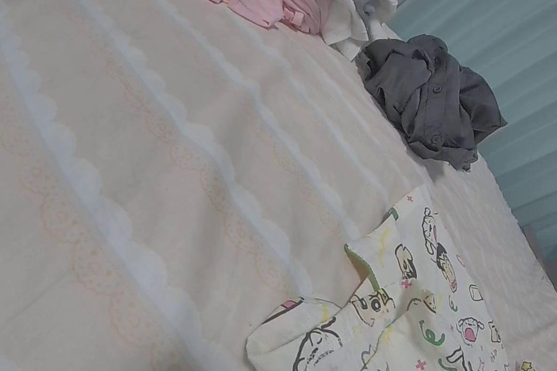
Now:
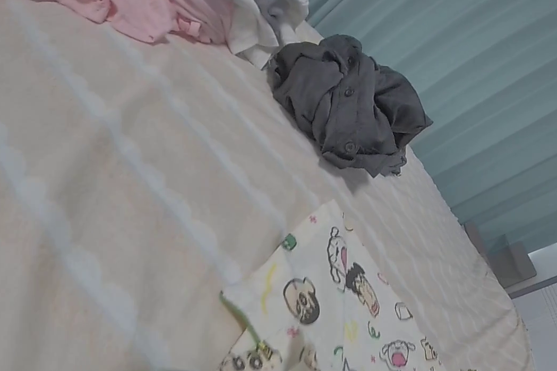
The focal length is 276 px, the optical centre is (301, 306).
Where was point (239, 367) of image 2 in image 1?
[364, 306]
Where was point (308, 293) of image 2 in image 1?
[407, 260]
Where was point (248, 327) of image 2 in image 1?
[369, 276]
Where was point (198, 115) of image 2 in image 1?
[314, 97]
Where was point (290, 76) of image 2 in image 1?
[382, 70]
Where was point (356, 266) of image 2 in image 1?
[439, 246]
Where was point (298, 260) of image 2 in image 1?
[400, 230]
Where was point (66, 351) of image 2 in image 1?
[235, 266]
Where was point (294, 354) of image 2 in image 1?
[405, 303]
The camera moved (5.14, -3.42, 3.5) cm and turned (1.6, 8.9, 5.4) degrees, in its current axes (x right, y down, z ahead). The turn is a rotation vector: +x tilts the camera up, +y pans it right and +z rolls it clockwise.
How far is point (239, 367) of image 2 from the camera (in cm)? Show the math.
In image 1: (364, 306)
Lens distortion: small
With the camera's turn undone = (364, 306) rotated by (-1.6, -8.9, -5.4) degrees = (320, 310)
Shift in x = 320 - 239 = 81 px
Pixels from centre = 320 - 301 = 19 px
Depth = (focal length × move right - pixels from centre × move ahead) / shift = (276 × 5.14 - 19 × 3.5) / 81 = (1418.64 - 66.5) / 81 = 1352.14 / 81 = 16.7 cm
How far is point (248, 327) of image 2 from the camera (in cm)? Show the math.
In image 1: (369, 276)
Lens distortion: small
With the camera's turn undone = (369, 276) rotated by (-1.6, -8.9, -5.4) degrees = (322, 280)
Shift in x = 322 - 248 = 74 px
Pixels from centre = 322 - 301 = 21 px
Depth = (focal length × move right - pixels from centre × move ahead) / shift = (276 × 5.14 - 21 × 3.5) / 74 = (1418.64 - 73.5) / 74 = 1345.14 / 74 = 18.2 cm
